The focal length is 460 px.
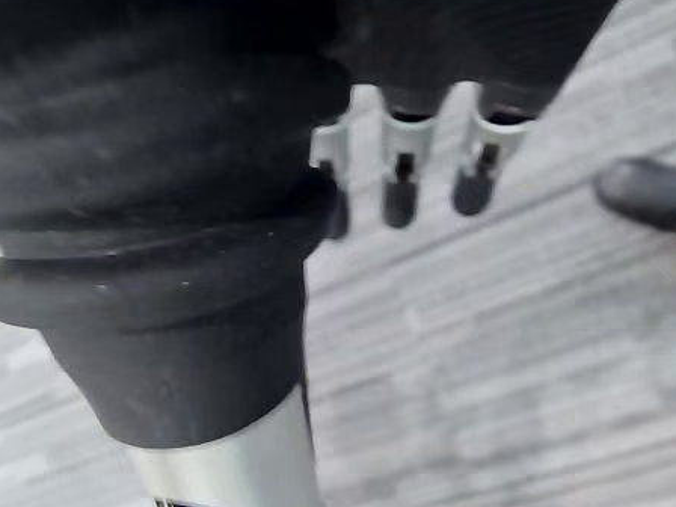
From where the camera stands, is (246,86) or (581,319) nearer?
(246,86)

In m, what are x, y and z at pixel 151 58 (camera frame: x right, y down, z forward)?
(-0.017, -0.018, 0.044)

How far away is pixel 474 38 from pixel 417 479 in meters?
0.530

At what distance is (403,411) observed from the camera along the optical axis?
531 mm

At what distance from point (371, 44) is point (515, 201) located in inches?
19.37

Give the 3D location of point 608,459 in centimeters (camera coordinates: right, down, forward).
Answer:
(28.5, 21.7, 45.1)

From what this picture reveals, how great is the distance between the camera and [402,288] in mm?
554

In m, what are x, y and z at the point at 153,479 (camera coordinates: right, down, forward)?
(-0.033, 0.040, 0.082)

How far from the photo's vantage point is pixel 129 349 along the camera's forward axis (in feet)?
0.202

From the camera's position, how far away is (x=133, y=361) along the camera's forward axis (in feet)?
0.205

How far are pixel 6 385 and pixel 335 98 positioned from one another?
3.042ft

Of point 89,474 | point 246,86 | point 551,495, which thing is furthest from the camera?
point 89,474

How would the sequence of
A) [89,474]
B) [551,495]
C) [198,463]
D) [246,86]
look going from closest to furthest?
1. [246,86]
2. [198,463]
3. [551,495]
4. [89,474]

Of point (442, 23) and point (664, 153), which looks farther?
point (664, 153)

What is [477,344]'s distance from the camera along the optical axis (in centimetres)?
51.4

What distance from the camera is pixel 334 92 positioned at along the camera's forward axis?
0.063 metres

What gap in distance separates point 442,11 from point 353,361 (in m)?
0.519

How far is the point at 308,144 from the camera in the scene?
66mm

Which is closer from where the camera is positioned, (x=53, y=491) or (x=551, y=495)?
(x=551, y=495)

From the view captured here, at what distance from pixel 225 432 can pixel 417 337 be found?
48.6 centimetres

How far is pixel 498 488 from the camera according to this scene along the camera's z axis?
0.483 metres

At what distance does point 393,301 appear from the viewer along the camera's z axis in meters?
0.555

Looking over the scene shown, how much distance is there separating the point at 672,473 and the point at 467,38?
0.538m
